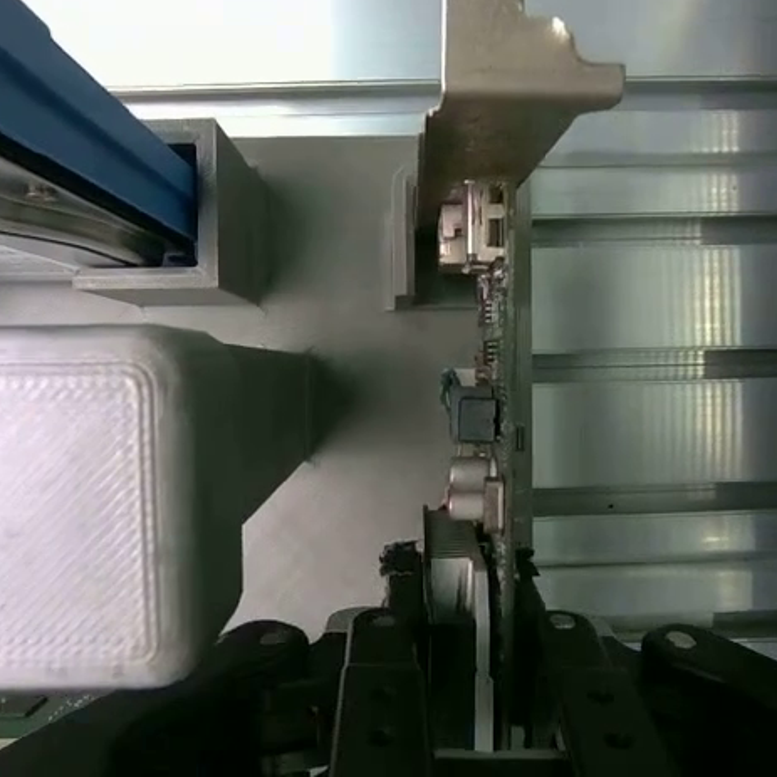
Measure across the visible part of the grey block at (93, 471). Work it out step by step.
Real size ~ 2.8 cm
Edges: (93, 328), (93, 688)
Size in pixels = 688 - 328 = 360 px
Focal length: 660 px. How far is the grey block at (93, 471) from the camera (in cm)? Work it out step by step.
Depth = focal length * real size / size in pixels = 660 * 2.8 / 360 = 5.1 cm
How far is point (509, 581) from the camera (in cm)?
11.9
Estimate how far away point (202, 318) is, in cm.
18.7
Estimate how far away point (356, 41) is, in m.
0.191
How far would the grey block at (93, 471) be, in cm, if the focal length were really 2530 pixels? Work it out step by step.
Depth = focal length * real size / size in pixels = 2530 * 2.8 / 360 = 19.7 cm
